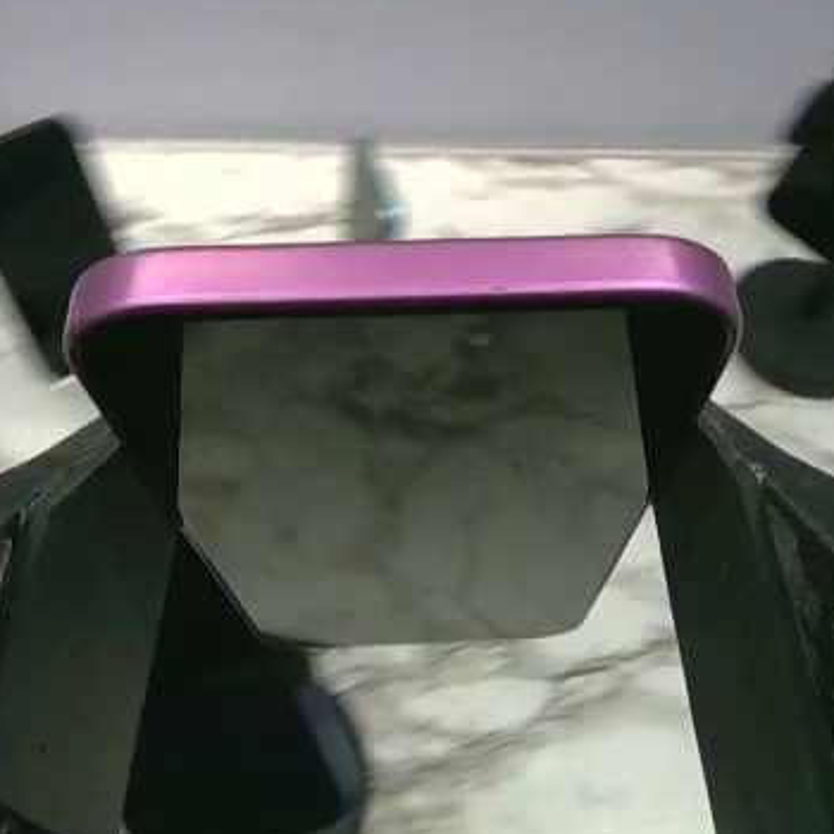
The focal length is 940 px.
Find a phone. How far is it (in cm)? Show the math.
Position in the image: (411, 442)
Edges: (130, 450), (688, 433)
Apparent size = √((688 - 130)² + (450 - 433)²) = 558 px
Actual size ≈ 6.8 cm
Depth = focal length × actual size / apparent size = 940 × 6.8 / 558 = 11.5 cm
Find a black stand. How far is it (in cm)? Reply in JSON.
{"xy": [813, 337], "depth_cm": 61.5}
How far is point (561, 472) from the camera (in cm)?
12.2
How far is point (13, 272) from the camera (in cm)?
49.4
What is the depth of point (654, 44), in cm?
68.9
